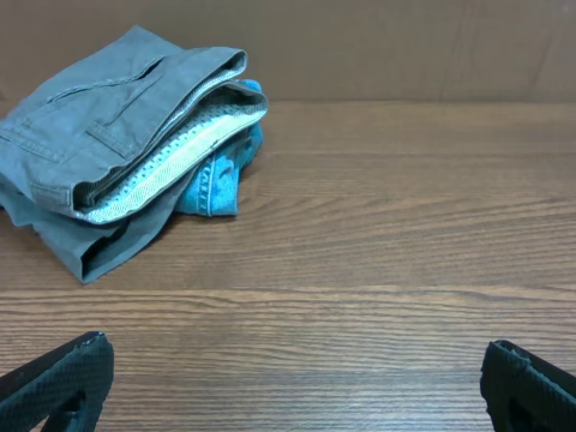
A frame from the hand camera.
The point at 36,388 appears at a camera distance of 7.0 centimeters.
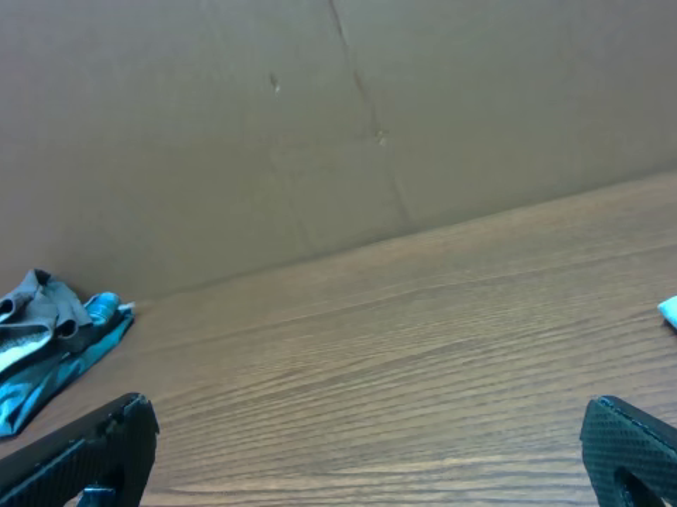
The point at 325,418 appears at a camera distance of 38.0 centimeters.
